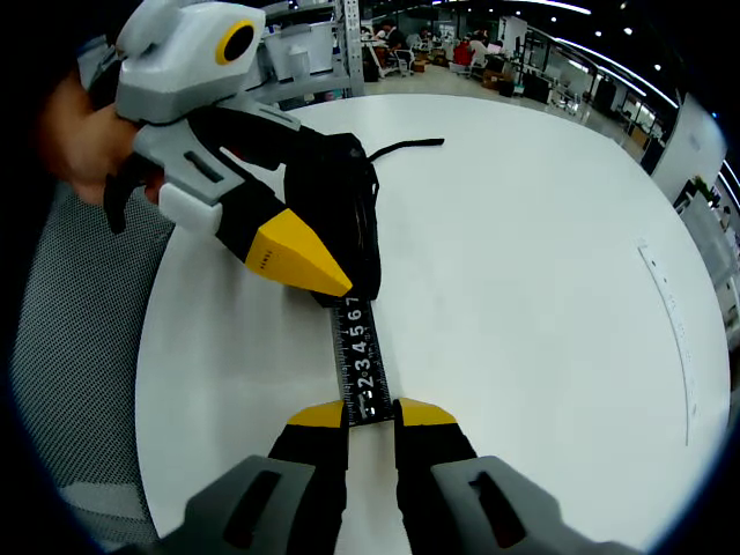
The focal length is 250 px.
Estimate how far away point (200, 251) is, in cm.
19.0
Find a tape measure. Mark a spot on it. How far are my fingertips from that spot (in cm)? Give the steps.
Where the fingertips would meet: pixel (380, 397), depth ~ 12.5 cm
Tape measure: pixel (363, 384), depth ~ 11.4 cm
Ahead = object depth - fingertip depth = 11.4 - 12.5 = -1.1 cm
Right of the fingertips ~ -0.9 cm
Down from the fingertips ~ -1.3 cm
Straight-line distance = sqrt(ahead**2 + right**2 + down**2) = sqrt((-1.1)**2 + (-0.9)**2 + (-1.3)**2) = 1.9 cm
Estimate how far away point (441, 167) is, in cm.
23.0
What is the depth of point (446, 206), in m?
0.20
